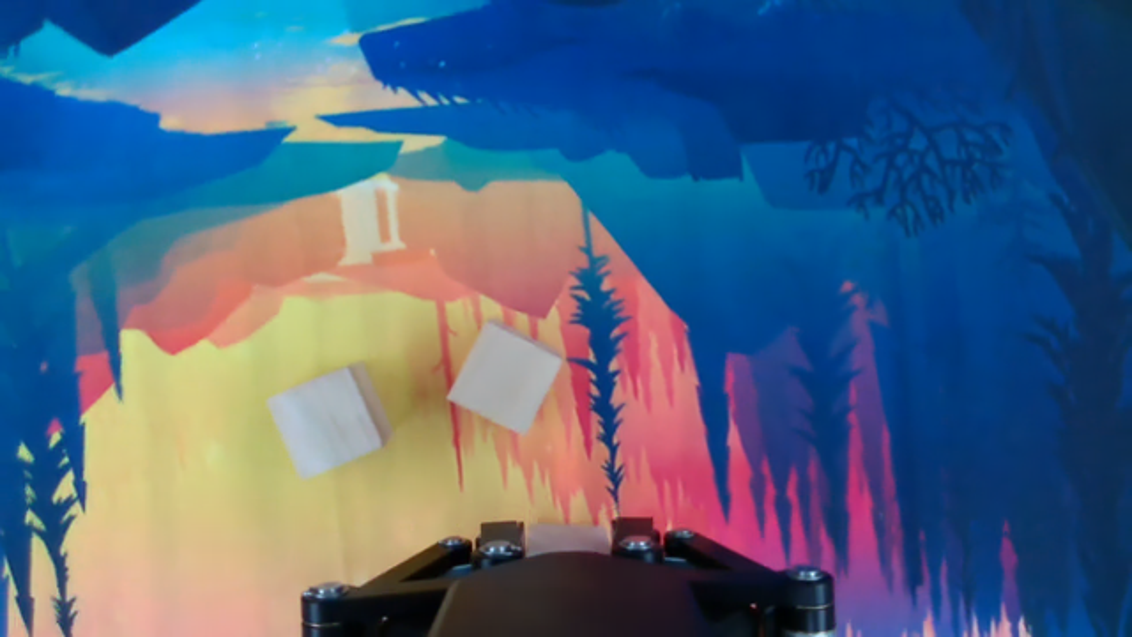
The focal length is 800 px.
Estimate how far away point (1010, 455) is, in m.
0.314
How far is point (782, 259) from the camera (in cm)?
30.5
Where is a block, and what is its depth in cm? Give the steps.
Location: (328, 413)
Opposite edges: (313, 379), (348, 460)
Apparent span = √((348 - 313)² + (460 - 379)²) = 88 px
Real span ≈ 3.0 cm
Depth = focal length · real span / apparent span = 800 · 3.0 / 88 = 27.3 cm
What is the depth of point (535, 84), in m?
0.297
